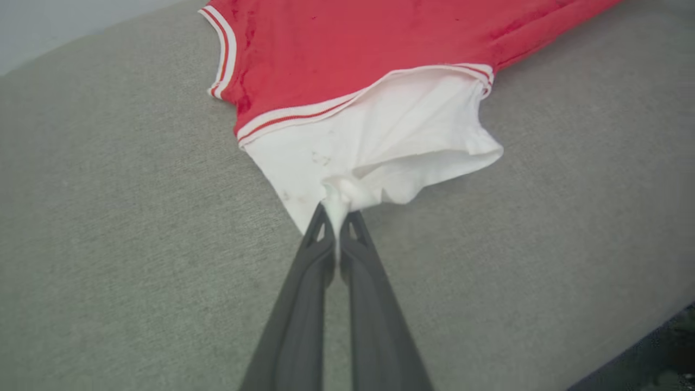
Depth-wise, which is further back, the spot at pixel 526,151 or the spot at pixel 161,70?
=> The spot at pixel 161,70 sits farther back.
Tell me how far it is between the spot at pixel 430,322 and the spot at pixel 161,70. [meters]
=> Around 0.304 m, point to point.
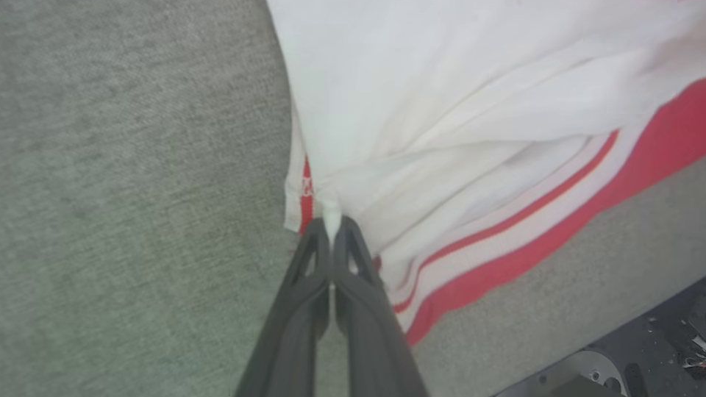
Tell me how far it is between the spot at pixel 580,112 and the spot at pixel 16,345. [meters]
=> Around 0.178 m, point to point.
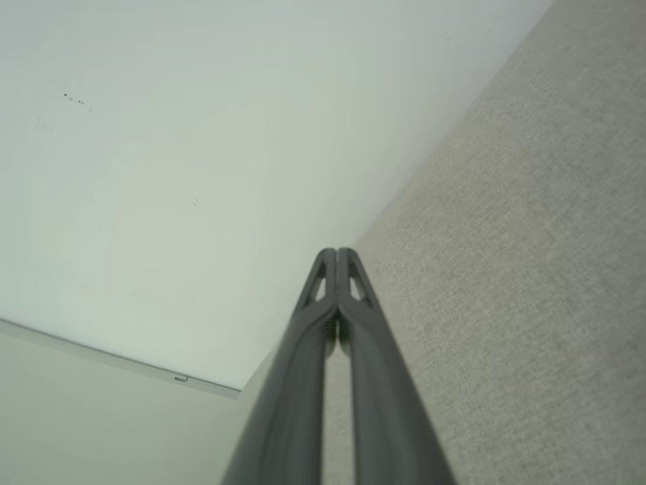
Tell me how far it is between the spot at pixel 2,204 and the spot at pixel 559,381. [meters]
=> Around 0.890 m, point to point.
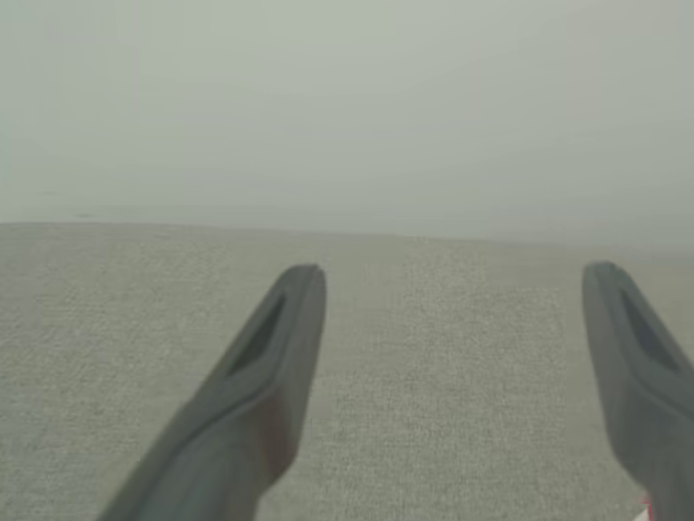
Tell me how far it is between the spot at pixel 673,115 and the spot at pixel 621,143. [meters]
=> Around 0.055 m, point to point.
